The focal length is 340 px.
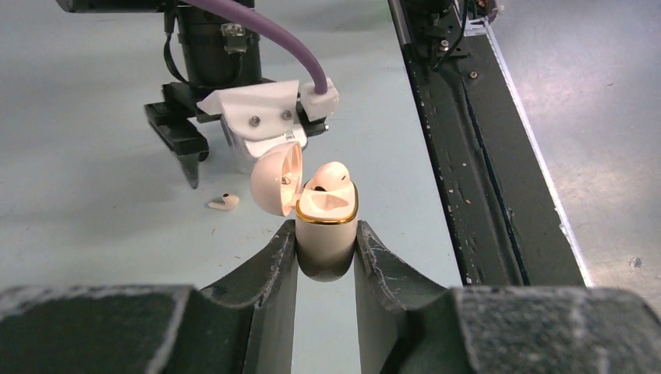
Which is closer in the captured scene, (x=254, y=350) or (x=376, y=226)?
(x=254, y=350)

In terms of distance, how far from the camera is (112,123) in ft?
1.252

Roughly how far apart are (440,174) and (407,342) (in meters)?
0.345

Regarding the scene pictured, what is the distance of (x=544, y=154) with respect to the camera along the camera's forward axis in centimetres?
39.2

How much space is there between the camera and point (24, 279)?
313 millimetres

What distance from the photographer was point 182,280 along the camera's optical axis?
0.320 metres

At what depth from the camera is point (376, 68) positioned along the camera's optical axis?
0.434 m

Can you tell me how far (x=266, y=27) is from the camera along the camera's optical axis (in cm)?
15.3

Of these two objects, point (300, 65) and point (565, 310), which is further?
point (300, 65)

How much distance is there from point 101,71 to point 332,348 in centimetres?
41.9

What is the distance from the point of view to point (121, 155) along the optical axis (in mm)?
367

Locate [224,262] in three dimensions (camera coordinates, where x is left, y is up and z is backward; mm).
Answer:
(107, -74, -328)

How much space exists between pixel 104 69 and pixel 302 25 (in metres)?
0.256

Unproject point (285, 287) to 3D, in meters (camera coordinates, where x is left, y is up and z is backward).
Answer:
(0.014, -0.029, -0.099)

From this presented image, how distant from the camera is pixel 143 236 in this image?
33.4 cm

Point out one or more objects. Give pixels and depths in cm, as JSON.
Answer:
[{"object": "charging case", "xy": [326, 243], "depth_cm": 11.7}, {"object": "table", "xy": [86, 202], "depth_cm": 34.4}]

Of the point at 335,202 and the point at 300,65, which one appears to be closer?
the point at 335,202

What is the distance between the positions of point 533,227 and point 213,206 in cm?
33.7
